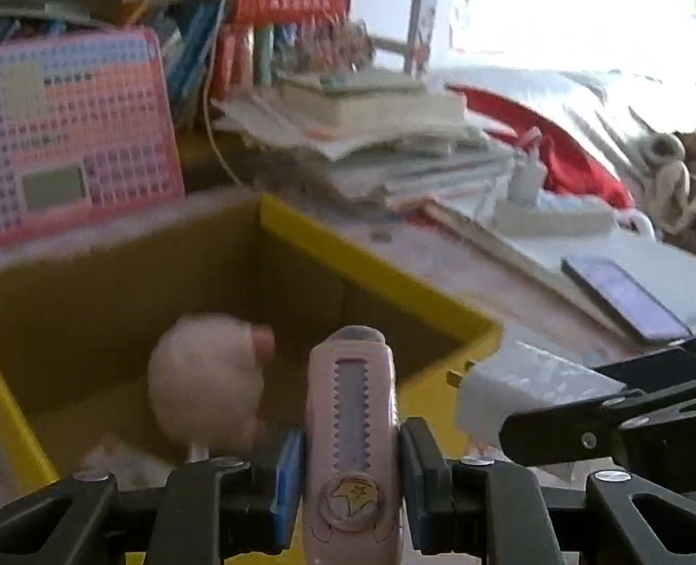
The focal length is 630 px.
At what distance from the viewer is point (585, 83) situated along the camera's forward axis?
1604 millimetres

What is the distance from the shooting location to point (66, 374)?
385mm

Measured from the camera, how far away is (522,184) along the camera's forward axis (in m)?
0.712

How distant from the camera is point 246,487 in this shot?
4.09 inches

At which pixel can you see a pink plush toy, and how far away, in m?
(204, 385), 0.344 m

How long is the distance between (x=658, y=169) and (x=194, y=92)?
1.436 metres

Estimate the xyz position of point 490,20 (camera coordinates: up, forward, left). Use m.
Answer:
(0.660, 1.446, -0.357)

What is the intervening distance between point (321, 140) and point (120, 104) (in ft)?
0.771

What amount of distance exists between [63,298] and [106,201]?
1.066 feet

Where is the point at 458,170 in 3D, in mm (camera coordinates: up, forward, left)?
(140, 763, -137)

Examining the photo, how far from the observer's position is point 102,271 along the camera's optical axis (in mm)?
375

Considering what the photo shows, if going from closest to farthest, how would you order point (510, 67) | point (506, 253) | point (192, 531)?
point (192, 531) → point (506, 253) → point (510, 67)

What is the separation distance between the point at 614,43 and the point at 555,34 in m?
0.437

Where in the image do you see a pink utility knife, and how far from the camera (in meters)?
[352,459], 0.134 meters

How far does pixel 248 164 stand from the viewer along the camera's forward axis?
816 mm

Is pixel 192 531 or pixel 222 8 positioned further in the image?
pixel 222 8

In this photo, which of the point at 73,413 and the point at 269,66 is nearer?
the point at 73,413

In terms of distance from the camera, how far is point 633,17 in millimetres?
1948

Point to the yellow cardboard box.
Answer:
(3, 376)

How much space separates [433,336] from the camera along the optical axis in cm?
36.6
